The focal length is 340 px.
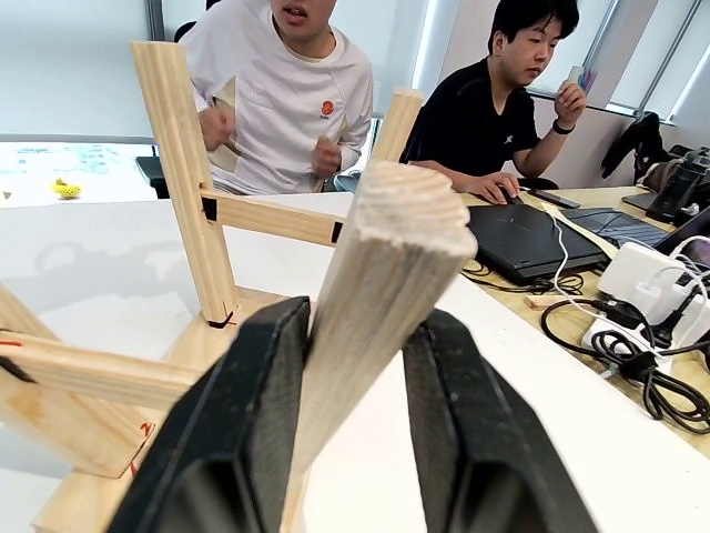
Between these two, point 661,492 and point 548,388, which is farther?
point 548,388

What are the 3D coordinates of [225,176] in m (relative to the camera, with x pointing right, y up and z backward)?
(-0.351, 0.301, -0.917)

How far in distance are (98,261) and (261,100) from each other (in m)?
0.623

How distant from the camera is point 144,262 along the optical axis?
0.418 m

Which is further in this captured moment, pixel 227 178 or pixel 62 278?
pixel 227 178

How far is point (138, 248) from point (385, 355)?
462 millimetres

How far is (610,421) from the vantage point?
1.079 feet

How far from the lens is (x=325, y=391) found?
0.340ft

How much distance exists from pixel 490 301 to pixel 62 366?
45.6 cm

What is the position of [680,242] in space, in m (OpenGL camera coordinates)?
(0.679, 0.092, -0.697)

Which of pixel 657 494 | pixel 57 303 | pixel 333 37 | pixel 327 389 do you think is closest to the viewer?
pixel 327 389

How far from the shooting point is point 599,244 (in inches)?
26.52

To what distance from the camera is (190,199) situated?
24.7 cm

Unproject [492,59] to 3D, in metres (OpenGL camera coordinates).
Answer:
(0.396, 0.655, -0.973)

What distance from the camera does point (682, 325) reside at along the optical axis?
16.06 inches

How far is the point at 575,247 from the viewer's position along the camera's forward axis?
2.087ft

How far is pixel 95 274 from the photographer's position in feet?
1.266

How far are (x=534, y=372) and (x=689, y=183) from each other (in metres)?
1.023

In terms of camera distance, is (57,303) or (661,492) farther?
(57,303)

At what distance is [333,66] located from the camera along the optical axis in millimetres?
853

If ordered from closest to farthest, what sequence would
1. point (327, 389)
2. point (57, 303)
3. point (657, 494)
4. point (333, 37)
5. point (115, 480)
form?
1. point (327, 389)
2. point (115, 480)
3. point (657, 494)
4. point (57, 303)
5. point (333, 37)

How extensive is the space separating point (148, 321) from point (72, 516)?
0.185 metres

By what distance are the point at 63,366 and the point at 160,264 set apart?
318 mm
